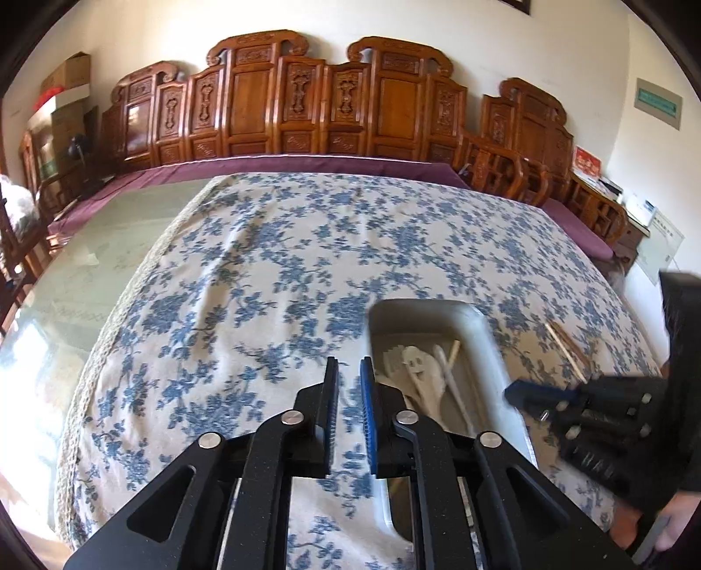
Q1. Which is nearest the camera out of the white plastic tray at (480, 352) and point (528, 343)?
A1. The white plastic tray at (480, 352)

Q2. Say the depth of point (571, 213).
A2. 106.1 centimetres

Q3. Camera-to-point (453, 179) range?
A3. 103.8 centimetres

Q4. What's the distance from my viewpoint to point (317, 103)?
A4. 100.8 centimetres

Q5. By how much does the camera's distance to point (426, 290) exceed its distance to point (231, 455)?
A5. 28.3 centimetres

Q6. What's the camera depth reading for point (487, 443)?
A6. 6.3 centimetres

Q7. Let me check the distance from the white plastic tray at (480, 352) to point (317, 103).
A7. 125.9 centimetres

